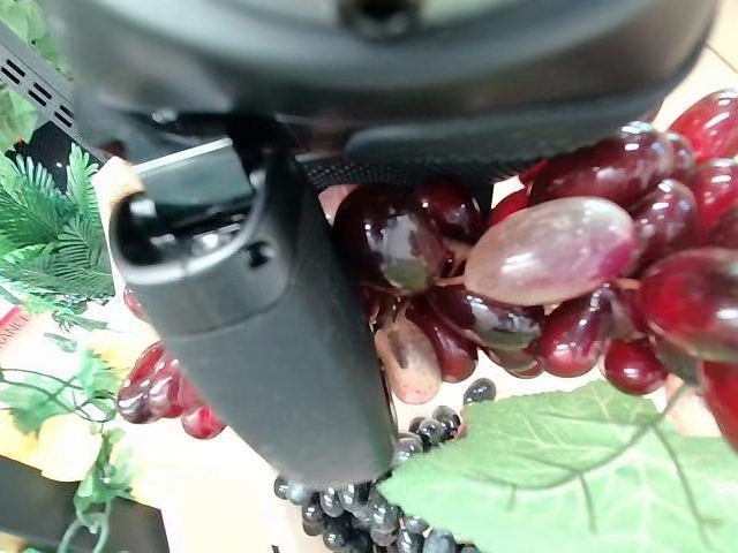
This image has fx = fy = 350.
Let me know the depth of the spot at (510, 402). Looks like 0.141 m.
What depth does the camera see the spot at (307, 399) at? The depth is 0.066 m.
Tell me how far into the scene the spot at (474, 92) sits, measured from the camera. About 0.045 m.
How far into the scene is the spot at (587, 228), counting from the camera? About 0.063 m from the camera.
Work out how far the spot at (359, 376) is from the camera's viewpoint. Maybe 0.071 m.
